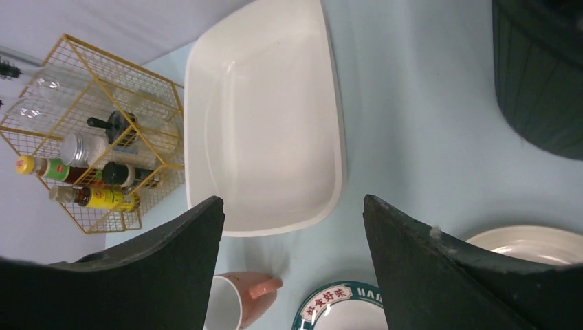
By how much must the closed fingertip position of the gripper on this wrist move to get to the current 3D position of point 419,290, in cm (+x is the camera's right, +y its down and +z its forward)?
(3.6, 1.8, -6.6)

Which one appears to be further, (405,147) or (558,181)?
(405,147)

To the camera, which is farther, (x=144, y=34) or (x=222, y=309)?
(x=144, y=34)

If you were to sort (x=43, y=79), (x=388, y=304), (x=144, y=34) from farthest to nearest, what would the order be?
(x=144, y=34) > (x=43, y=79) > (x=388, y=304)

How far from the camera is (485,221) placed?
1.126 ft

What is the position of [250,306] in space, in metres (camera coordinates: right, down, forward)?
(-0.057, 0.185, 0.387)

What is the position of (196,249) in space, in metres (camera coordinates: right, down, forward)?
(-0.035, 0.030, 0.106)

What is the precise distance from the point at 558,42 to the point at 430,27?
0.315 m

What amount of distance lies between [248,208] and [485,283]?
0.479 m

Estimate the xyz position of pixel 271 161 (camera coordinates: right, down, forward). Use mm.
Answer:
(-37, -8, 505)

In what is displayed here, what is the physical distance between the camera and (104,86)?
469mm

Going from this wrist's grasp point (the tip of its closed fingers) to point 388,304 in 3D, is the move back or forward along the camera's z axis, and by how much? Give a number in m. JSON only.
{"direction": "back", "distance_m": 0.038}

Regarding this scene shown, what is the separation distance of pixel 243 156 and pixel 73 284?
1.622 feet

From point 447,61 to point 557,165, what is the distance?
0.574ft

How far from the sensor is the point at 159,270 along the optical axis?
0.078 metres

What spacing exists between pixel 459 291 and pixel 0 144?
903 millimetres

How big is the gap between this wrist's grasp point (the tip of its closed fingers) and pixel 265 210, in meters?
0.354

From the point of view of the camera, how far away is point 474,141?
360mm

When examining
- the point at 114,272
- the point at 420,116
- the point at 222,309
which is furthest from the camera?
the point at 222,309

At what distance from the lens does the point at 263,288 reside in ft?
1.276

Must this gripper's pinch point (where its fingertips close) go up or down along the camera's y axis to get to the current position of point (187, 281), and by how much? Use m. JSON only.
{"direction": "down", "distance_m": 0.021}

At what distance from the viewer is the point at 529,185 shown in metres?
0.327

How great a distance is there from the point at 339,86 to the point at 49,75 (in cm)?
46.0

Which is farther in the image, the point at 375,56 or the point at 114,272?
the point at 375,56

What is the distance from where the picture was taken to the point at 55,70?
467 millimetres

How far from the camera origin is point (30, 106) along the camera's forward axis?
48.0cm

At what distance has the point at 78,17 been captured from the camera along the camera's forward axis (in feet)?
1.869
